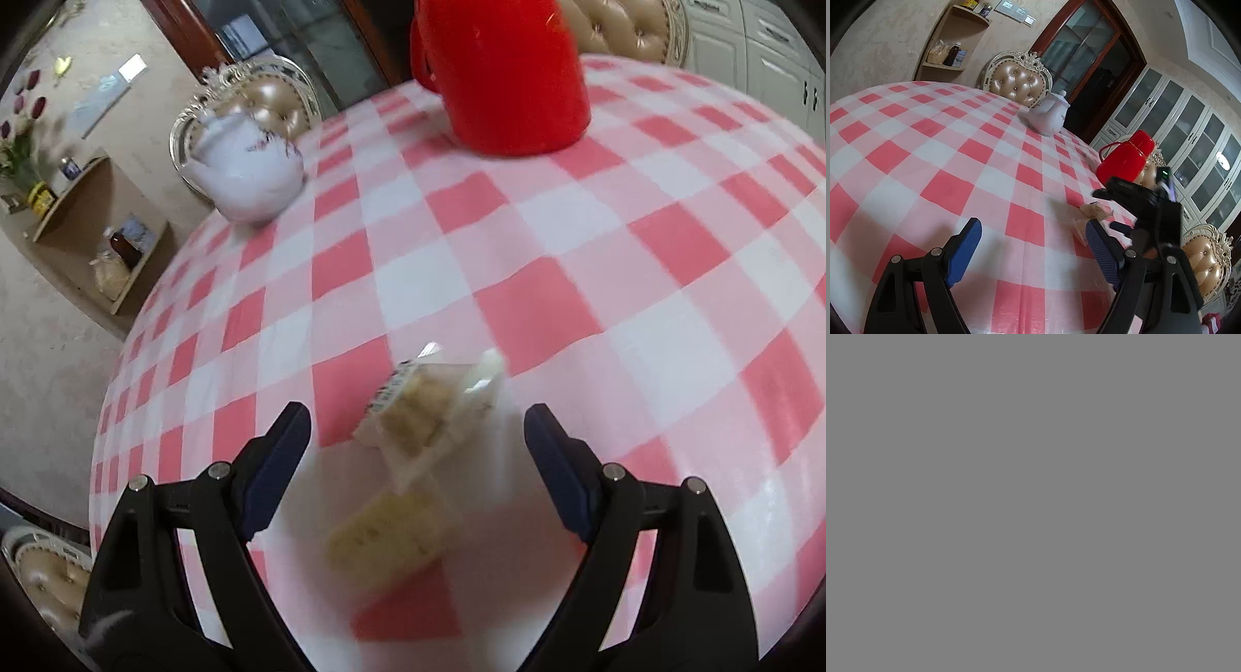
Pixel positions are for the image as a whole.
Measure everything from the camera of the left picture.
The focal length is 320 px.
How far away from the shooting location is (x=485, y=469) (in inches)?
4.90

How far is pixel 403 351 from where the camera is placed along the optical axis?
17.4 centimetres

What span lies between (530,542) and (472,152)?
0.290 m

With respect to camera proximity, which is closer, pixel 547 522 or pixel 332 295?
pixel 547 522

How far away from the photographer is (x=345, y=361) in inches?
7.33

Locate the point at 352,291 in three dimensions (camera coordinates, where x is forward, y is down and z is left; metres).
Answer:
(0.217, -0.022, 0.045)

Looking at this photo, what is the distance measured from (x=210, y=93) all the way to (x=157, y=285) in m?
0.722

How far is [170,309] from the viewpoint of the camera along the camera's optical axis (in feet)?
1.208

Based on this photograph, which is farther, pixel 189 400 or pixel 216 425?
pixel 189 400

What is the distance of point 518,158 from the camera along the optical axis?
229 mm

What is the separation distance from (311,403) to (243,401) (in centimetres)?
6.9

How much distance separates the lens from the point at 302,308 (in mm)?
230

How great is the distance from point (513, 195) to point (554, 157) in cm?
6.0

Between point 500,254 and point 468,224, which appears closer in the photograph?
point 500,254

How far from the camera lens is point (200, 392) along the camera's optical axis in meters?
0.232

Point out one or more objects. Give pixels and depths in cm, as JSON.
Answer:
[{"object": "red-and-white checked tablecloth", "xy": [542, 309], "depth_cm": 15.3}, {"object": "white teapot", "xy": [248, 165], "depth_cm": 27.3}, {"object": "red thermos jug", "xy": [506, 77], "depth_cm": 17.9}]

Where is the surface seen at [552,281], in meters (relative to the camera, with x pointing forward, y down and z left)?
(0.159, -0.022, -0.073)

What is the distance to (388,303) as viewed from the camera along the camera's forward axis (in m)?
0.197
